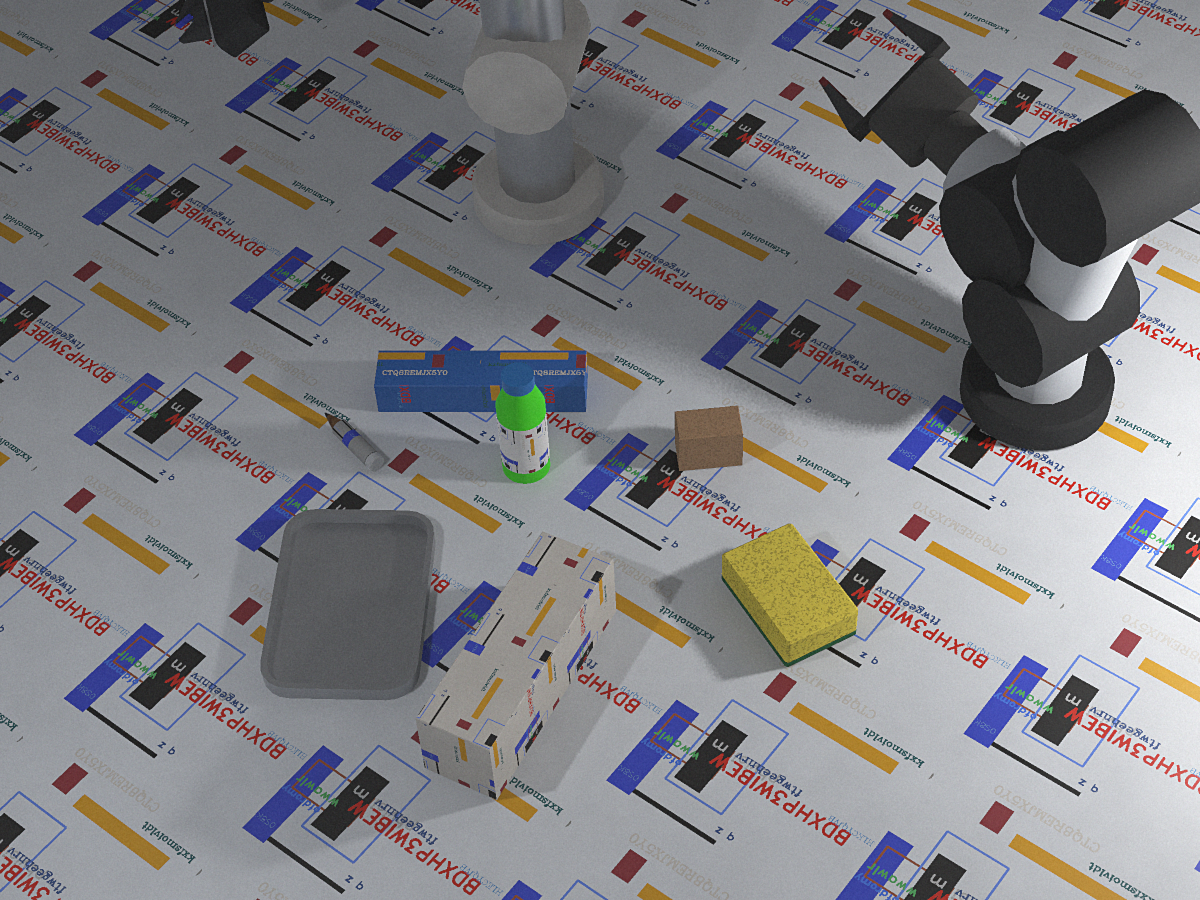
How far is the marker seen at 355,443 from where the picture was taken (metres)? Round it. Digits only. 2.1
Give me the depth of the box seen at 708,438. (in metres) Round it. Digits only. 2.0
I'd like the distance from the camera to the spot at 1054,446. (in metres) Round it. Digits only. 2.0
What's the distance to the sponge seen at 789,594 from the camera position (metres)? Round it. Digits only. 1.9
